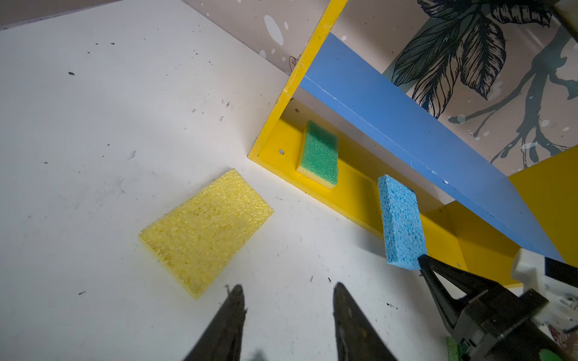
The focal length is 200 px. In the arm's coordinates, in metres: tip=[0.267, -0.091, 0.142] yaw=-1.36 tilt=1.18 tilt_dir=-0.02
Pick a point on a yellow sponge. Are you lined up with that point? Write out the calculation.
Yellow sponge: at (195, 238)
Going straight down, the gripper lands at: (213, 319)
Offset right in the picture ≈ -0.034 m
Offset up in the picture ≈ 0.060 m
Picture right, in the arm's axes = (cos(yaw), sin(yaw)) = (cos(-1.36), sin(-1.36)) = (0.209, -0.978)
Picture up, in the arm's axes = (-sin(yaw), cos(yaw)) = (0.978, 0.209)
Move = offset right × picture right + offset up × picture up = -0.034 × (0.209, -0.978) + 0.060 × (0.978, 0.209) = (0.052, 0.046) m
New position = tip + move = (0.267, -0.091) + (0.052, 0.046) = (0.319, -0.045) m
Distance to move = √(0.052² + 0.046²) = 0.069 m
Lined up (within 0.02 m)? 0.069 ≥ 0.02, so no
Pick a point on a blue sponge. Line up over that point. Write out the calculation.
Blue sponge: at (400, 212)
Going straight down, the gripper lands at: (213, 319)
Offset right in the picture ≈ 0.224 m
Offset up in the picture ≈ 0.124 m
Picture right, in the arm's axes = (cos(yaw), sin(yaw)) = (cos(-1.36), sin(-1.36)) = (0.209, -0.978)
Picture up, in the arm's axes = (-sin(yaw), cos(yaw)) = (0.978, 0.209)
Move = offset right × picture right + offset up × picture up = 0.224 × (0.209, -0.978) + 0.124 × (0.978, 0.209) = (0.168, -0.193) m
New position = tip + move = (0.267, -0.091) + (0.168, -0.193) = (0.435, -0.284) m
Distance to move = √(0.168² + (-0.193)²) = 0.256 m
Lined up before moving (within 0.02 m)? 0.256 ≥ 0.02, so no
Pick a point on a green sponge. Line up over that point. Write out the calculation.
Green sponge: at (318, 153)
Going straight down, the gripper lands at: (213, 319)
Offset right in the picture ≈ 0.119 m
Offset up in the picture ≈ 0.223 m
Picture right, in the arm's axes = (cos(yaw), sin(yaw)) = (cos(-1.36), sin(-1.36)) = (0.209, -0.978)
Picture up, in the arm's axes = (-sin(yaw), cos(yaw)) = (0.978, 0.209)
Move = offset right × picture right + offset up × picture up = 0.119 × (0.209, -0.978) + 0.223 × (0.978, 0.209) = (0.243, -0.070) m
New position = tip + move = (0.267, -0.091) + (0.243, -0.070) = (0.510, -0.161) m
Distance to move = √(0.243² + (-0.070)²) = 0.253 m
Lined up before moving (within 0.02 m)? 0.253 ≥ 0.02, so no
